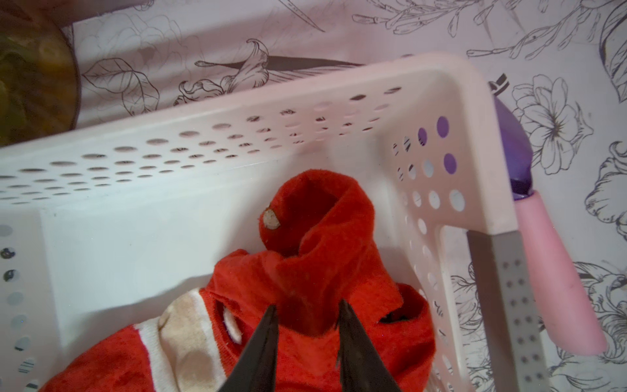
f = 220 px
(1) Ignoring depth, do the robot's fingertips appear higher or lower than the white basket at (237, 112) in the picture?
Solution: lower
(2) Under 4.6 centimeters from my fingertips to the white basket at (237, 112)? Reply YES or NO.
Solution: NO
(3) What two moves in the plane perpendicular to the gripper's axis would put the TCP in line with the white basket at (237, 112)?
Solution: 2.9 centimeters to the left / 7.5 centimeters up
